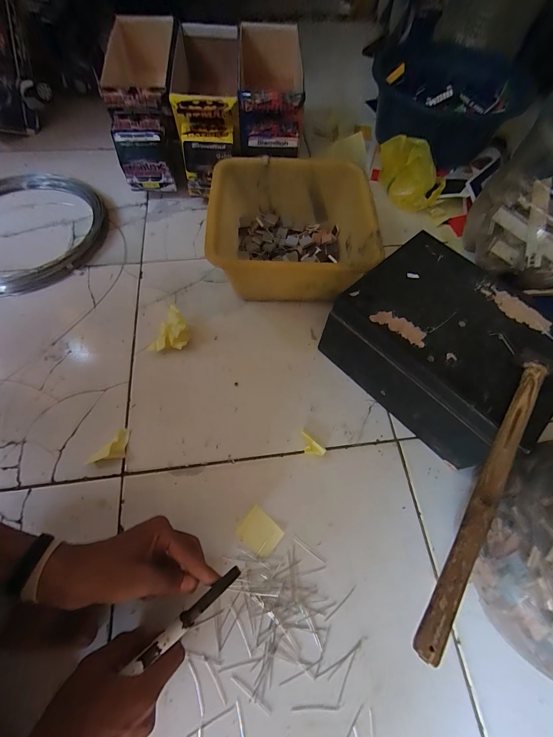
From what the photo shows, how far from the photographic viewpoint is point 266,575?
0.375 metres

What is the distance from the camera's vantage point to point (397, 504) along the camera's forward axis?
0.417m

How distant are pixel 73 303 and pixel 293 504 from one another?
0.501 meters

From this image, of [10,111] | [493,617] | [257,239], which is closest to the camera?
[493,617]

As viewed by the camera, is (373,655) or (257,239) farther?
(257,239)

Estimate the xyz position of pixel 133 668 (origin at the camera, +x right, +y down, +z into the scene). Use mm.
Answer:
(-133, 280, 282)

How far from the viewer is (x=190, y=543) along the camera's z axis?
34.3 centimetres

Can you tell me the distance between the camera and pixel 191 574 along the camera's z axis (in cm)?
31.9

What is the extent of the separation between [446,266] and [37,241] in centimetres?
75.1

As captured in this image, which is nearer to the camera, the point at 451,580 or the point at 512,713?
the point at 451,580

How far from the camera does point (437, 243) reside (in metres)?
0.455

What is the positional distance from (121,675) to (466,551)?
33.3cm

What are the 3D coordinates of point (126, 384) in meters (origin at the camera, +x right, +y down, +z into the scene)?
(-0.235, 0.026, 0.476)

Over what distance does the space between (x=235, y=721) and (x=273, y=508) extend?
208mm

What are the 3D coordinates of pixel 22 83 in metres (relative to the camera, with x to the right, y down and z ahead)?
(-0.582, -0.654, 0.693)

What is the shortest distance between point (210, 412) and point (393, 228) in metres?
0.566

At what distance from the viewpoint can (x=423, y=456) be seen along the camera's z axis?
447 mm

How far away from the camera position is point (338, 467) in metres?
0.437

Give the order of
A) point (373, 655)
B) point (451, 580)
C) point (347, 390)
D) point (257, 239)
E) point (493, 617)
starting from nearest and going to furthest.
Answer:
point (451, 580), point (493, 617), point (373, 655), point (347, 390), point (257, 239)

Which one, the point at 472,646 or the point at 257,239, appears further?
the point at 257,239

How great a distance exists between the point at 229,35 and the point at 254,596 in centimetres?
96.1

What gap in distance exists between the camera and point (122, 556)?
285mm

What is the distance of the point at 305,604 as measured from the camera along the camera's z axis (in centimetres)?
36.6
